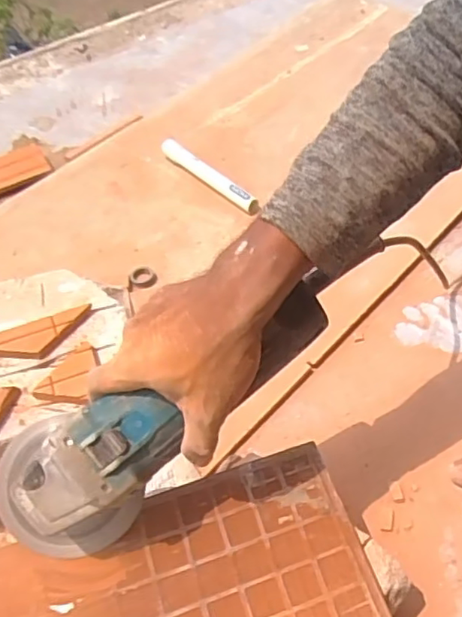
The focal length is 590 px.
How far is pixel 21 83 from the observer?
1269 mm

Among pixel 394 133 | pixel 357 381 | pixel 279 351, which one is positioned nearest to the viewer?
pixel 394 133

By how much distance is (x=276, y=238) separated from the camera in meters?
0.349

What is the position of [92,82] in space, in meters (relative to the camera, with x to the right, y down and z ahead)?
(-0.238, -0.402, 1.153)

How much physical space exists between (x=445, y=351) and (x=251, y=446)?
0.257 metres

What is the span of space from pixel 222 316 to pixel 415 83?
0.571 feet

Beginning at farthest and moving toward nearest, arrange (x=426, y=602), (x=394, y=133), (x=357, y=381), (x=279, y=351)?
(x=357, y=381) > (x=426, y=602) > (x=279, y=351) > (x=394, y=133)

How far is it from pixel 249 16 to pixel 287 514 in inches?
46.60

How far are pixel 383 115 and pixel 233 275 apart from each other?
0.128 metres

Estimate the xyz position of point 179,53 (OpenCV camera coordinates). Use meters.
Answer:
(-0.086, -0.483, 1.202)

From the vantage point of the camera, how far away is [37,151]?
0.993 meters

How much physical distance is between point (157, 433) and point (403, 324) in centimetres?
41.3

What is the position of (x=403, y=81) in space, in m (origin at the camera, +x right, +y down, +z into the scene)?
(0.103, -0.130, 0.344)

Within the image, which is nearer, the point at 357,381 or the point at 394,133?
the point at 394,133

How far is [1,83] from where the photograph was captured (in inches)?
49.82

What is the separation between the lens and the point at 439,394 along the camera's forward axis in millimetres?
637

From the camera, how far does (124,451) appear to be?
1.266 feet

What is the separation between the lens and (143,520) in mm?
462

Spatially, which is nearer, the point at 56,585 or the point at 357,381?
the point at 56,585

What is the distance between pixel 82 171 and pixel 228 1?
0.745 m

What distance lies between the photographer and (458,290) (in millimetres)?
733

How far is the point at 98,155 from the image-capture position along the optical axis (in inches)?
38.91
